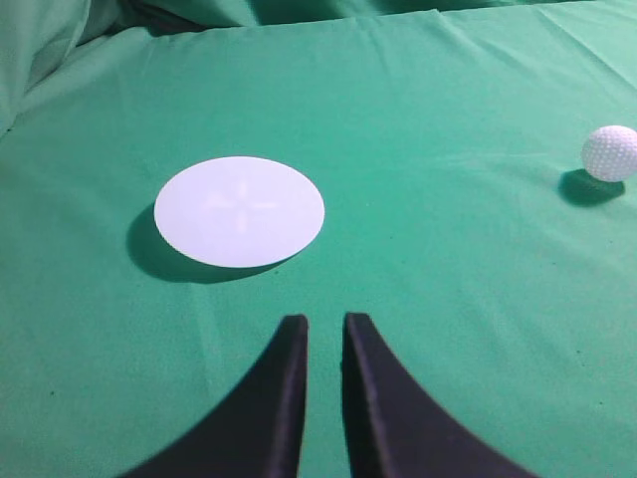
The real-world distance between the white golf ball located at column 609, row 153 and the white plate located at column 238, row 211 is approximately 256 mm.
